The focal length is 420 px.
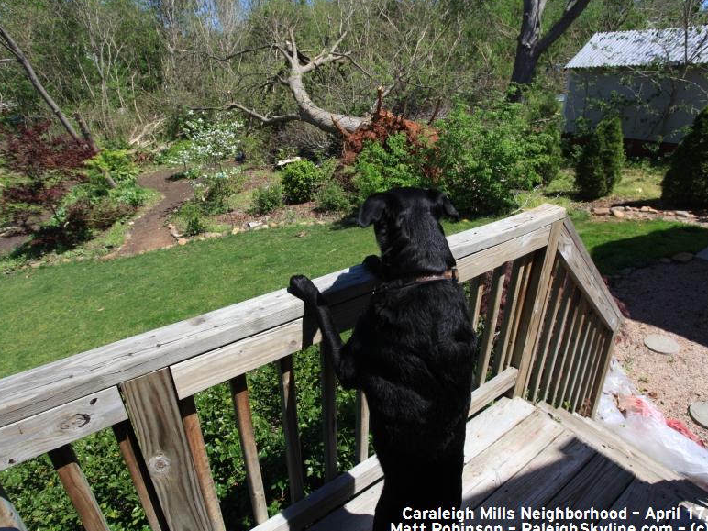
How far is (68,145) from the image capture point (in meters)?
11.7

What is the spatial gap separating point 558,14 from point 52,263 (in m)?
27.3

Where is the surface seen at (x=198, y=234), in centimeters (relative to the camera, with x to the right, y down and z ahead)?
(-386, -77, 1021)

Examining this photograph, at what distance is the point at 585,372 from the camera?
3.21 m

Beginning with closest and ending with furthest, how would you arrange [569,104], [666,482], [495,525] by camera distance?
[495,525], [666,482], [569,104]

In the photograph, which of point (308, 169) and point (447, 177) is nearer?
point (447, 177)

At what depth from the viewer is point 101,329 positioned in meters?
6.18

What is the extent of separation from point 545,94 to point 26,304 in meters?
15.7

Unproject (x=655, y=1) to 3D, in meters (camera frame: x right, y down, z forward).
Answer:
(10.04, -8.82, 14.17)

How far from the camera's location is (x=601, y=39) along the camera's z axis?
609 inches

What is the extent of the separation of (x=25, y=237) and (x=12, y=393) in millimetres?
14008

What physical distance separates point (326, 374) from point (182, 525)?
640 millimetres

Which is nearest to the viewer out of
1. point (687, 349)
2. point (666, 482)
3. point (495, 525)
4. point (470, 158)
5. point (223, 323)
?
point (223, 323)

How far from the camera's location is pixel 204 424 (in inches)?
106

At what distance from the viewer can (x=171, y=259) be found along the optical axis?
28.8 feet

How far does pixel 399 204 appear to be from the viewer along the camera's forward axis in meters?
1.80

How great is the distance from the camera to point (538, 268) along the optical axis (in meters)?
2.26

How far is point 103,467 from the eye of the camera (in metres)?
2.38

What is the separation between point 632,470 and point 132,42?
2682 cm

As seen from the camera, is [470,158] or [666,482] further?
[470,158]

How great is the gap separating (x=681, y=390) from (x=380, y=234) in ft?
14.5

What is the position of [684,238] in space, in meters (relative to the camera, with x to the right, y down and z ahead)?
(5.71, -0.46, 7.40)

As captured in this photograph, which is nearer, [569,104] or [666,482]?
[666,482]
